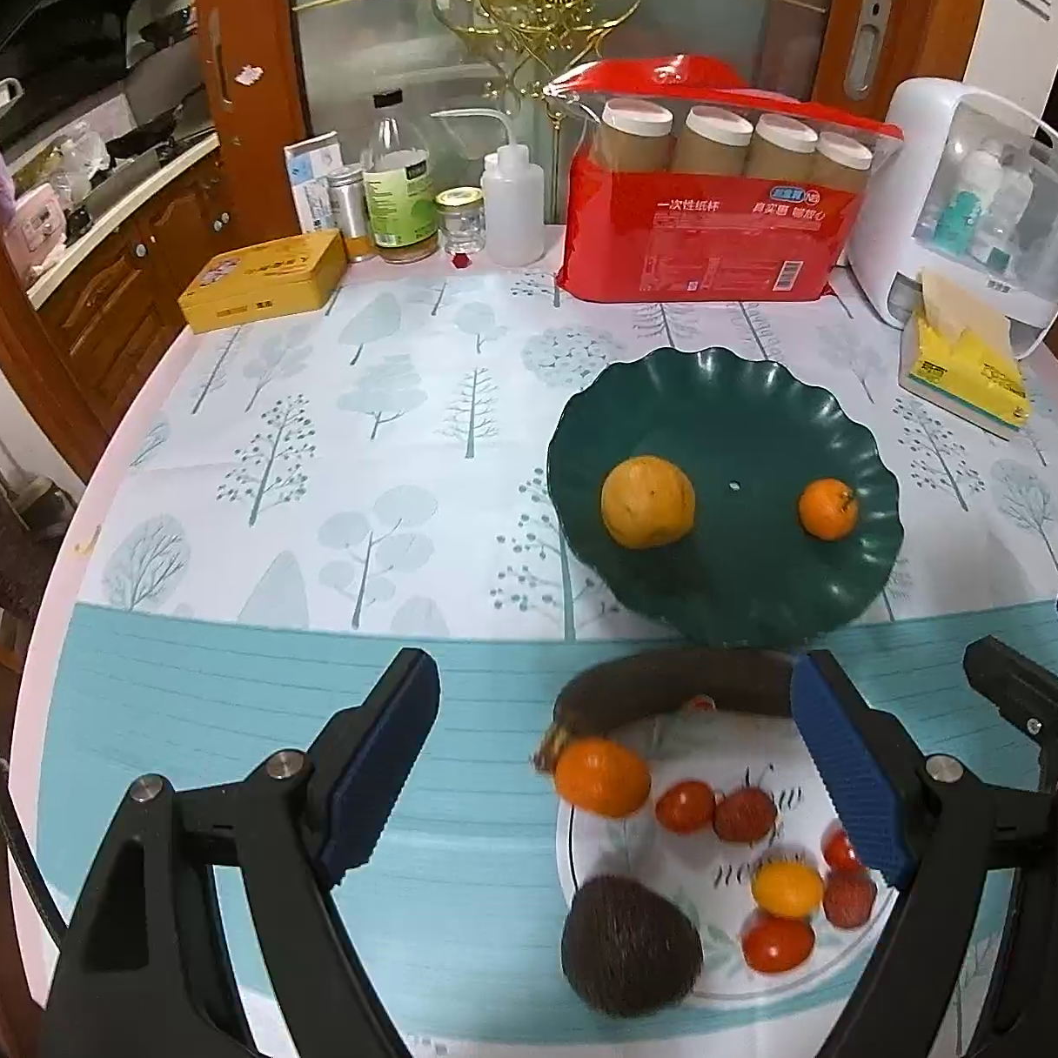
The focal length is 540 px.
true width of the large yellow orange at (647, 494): 53 mm.
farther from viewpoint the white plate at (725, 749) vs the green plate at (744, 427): The green plate.
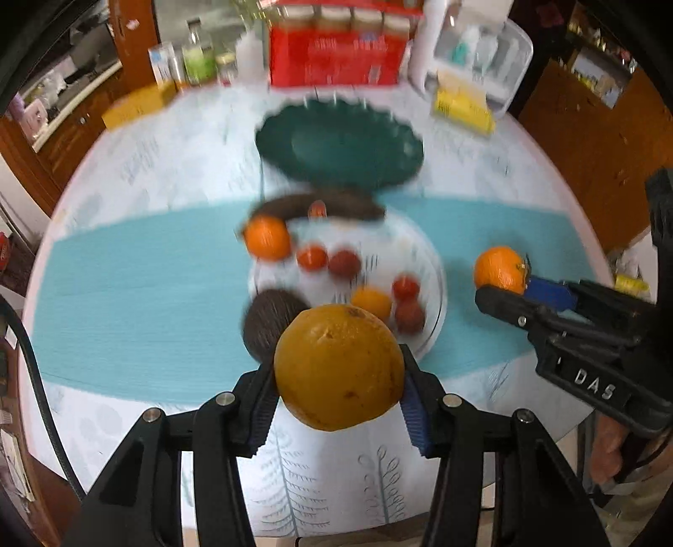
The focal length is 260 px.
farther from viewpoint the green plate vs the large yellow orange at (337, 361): The green plate.
